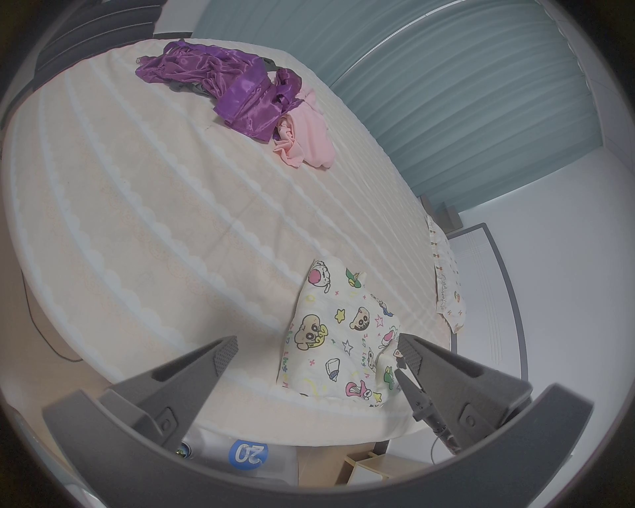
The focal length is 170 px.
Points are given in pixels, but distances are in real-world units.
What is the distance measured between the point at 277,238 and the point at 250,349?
159mm

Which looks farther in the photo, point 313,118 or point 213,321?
point 313,118

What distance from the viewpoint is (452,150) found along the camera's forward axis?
1.062 meters

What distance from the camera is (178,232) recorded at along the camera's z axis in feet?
0.549

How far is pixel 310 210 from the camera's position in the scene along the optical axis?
1.081ft

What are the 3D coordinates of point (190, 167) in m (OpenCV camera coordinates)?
(-0.180, -0.124, 0.194)

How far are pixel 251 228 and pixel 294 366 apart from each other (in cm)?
19.0

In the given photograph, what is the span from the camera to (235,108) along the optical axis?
9.43 inches

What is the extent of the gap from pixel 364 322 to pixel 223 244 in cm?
24.7

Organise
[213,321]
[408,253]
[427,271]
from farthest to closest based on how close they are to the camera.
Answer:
[427,271] → [408,253] → [213,321]

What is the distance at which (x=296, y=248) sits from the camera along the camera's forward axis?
27.8 centimetres

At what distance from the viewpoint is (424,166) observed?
1270 mm

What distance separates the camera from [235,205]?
229 mm

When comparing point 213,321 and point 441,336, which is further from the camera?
point 441,336

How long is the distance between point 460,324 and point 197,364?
1274 mm

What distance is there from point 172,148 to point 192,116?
94mm

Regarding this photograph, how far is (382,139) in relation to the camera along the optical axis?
48.25 inches

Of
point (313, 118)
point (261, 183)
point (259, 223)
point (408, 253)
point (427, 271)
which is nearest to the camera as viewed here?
point (259, 223)

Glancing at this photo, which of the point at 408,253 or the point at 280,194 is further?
the point at 408,253

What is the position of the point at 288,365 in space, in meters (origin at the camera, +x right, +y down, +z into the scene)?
(-0.034, 0.133, 0.182)

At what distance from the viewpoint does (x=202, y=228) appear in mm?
189

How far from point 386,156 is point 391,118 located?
0.409 m

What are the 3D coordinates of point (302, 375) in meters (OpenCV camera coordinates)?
(-0.017, 0.139, 0.172)
